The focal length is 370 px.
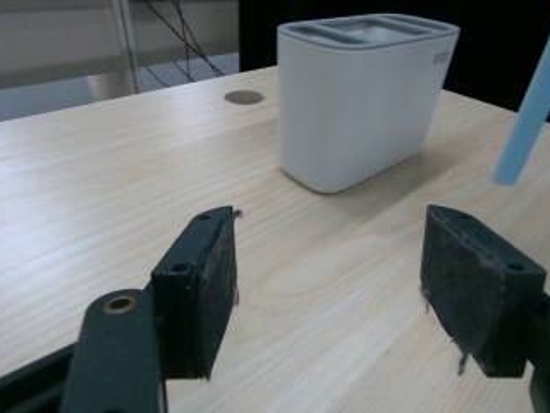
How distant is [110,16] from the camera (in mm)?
1413

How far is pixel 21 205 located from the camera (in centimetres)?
27.1

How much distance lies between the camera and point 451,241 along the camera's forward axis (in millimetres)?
84

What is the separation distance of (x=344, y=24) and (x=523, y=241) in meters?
0.216

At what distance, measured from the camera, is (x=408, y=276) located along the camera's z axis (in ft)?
0.742

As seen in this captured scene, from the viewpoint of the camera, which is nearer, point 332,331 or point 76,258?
point 332,331

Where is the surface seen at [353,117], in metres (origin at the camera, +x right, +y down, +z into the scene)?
(0.054, -0.061, 0.255)

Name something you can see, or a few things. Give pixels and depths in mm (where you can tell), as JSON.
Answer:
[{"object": "holder", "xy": [358, 104], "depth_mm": 250}, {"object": "toothbrush handle", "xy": [542, 95]}]

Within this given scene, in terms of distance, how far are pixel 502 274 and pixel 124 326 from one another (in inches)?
2.66

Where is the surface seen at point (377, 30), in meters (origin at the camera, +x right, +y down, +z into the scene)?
(0.088, -0.151, 0.313)

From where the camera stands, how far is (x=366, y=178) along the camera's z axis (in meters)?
0.310

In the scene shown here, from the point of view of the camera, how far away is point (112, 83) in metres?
1.697

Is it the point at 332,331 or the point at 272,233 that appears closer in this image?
the point at 332,331

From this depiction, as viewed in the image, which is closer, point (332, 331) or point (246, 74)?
point (332, 331)

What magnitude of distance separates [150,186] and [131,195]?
1.7 cm

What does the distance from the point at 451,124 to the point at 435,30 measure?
16.6 centimetres

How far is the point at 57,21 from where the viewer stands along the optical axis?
1.320m

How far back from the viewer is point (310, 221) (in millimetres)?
269
